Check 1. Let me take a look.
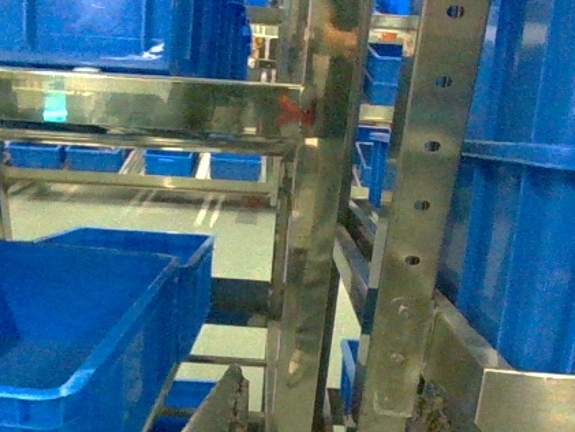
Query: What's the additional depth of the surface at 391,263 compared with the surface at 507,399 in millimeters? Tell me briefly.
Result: I'd say 112 mm.
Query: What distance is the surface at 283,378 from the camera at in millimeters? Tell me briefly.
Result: About 495 mm from the camera.
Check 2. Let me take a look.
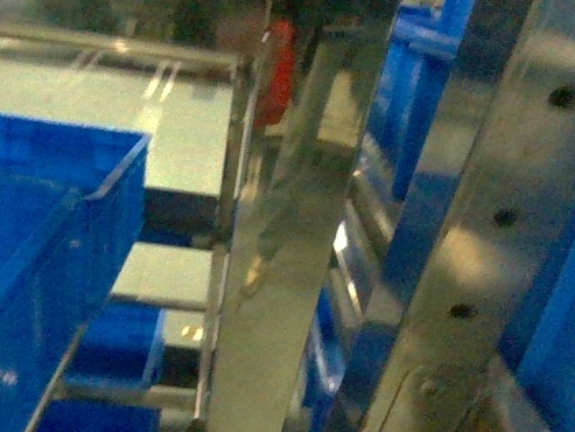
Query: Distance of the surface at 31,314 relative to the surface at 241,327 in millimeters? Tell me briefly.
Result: They're about 291 mm apart.
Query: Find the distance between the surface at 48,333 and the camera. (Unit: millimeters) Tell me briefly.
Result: Maybe 485 mm.
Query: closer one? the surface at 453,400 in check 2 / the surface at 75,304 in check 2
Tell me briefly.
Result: The surface at 453,400 in check 2, by the look of it.
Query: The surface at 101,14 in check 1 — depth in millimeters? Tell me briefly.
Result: About 460 mm from the camera.
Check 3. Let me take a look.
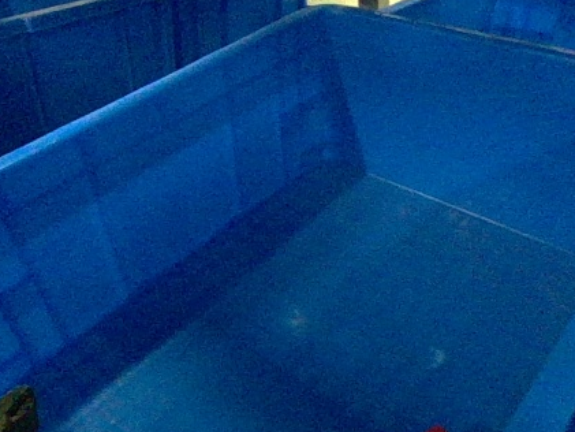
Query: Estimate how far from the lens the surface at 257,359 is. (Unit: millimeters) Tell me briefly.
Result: Approximately 406 mm.
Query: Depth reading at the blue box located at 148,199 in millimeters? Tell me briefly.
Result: 427 mm, roughly.
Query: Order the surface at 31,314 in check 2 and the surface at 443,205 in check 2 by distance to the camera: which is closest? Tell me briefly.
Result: The surface at 443,205 in check 2 is in front.
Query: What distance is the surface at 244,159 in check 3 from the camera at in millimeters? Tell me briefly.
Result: Approximately 509 mm.
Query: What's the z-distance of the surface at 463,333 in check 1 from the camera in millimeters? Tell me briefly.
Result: 445 mm, roughly.
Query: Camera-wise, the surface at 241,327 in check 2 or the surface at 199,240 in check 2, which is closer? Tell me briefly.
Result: the surface at 241,327 in check 2
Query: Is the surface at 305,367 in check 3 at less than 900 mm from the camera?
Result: yes
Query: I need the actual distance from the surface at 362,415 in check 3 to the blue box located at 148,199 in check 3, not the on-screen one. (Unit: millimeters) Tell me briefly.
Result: Just about 227 mm.
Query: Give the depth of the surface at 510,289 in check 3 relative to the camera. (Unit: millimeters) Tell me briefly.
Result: Roughly 456 mm.
